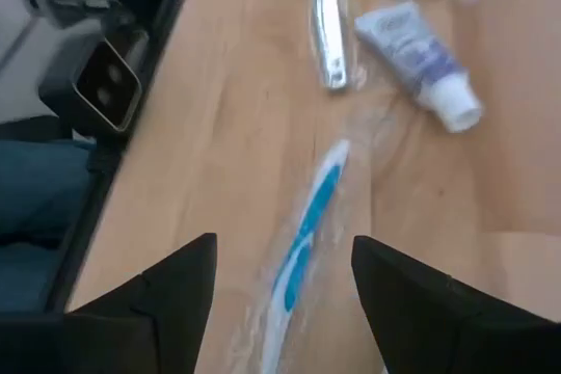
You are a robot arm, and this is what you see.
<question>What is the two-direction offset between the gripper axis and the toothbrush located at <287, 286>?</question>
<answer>0.1 centimeters right, 3.7 centimeters down.</answer>
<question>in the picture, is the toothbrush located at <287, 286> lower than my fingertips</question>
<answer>Yes.</answer>
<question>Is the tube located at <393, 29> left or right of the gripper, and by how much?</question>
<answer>6.5 centimeters right.</answer>
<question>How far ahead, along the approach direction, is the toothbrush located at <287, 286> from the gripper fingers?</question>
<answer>3.0 centimeters.</answer>
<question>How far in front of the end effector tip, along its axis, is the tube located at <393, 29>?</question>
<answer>11.6 centimeters.</answer>
